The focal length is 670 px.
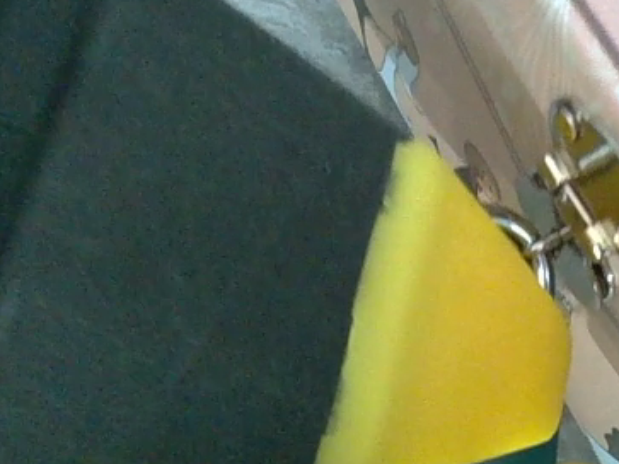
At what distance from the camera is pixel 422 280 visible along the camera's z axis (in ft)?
0.203

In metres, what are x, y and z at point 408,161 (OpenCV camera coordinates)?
(0.010, -0.007, 0.064)

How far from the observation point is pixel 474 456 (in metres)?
0.067

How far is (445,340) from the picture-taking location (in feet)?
0.209

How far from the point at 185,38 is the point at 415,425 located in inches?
1.64

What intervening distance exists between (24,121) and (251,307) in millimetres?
28

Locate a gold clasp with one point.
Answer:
(599,203)

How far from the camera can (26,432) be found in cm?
5.6

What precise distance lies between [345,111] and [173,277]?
2.2 cm

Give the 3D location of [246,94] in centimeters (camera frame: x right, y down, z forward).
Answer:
(-0.6, -1.3, 6.3)

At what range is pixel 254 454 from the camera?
5.7 centimetres

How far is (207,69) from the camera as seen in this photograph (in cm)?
6.3

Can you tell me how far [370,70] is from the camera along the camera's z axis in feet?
0.659

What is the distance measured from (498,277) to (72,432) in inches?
1.69

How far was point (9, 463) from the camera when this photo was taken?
5.5 cm
